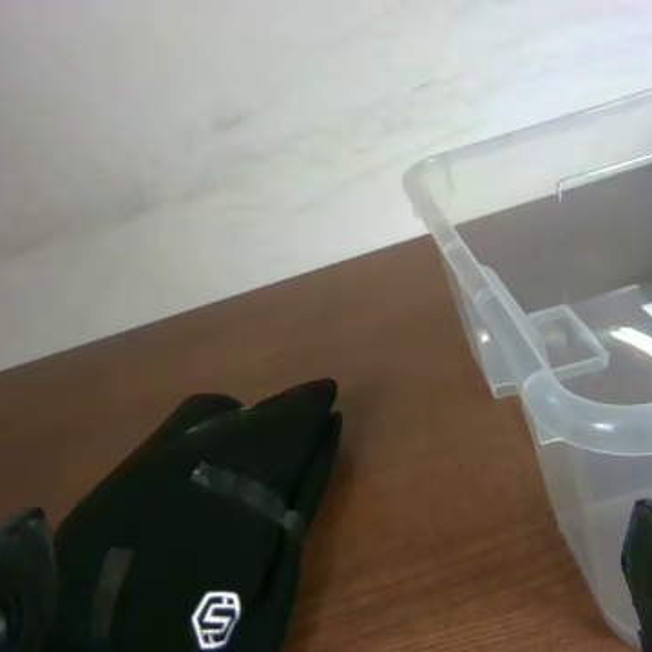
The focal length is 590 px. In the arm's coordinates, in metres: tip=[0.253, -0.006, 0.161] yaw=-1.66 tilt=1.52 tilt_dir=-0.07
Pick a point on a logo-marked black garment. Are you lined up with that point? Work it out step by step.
Logo-marked black garment: at (198, 526)
Going straight down, the gripper lands: below the picture
Error right in the picture ≈ -0.105 m
Error up in the picture ≈ 0.128 m
Picture right, in the arm's axes = (cos(yaw), sin(yaw)) = (cos(-1.66), sin(-1.66)) = (-0.089, -0.996)
Picture up, in the arm's axes = (-sin(yaw), cos(yaw)) = (0.996, -0.089)
Move = error right * picture right + error up * picture up = -0.105 * (-0.089, -0.996) + 0.128 * (0.996, -0.089) = (0.137, 0.093) m
New position = tip + move = (0.253, -0.006) + (0.137, 0.093) = (0.390, 0.087) m
Length of the move = sqrt(0.137^2 + 0.093^2) = 0.166 m
Lined up (within 0.02 m)? 0.166 >= 0.02, so no
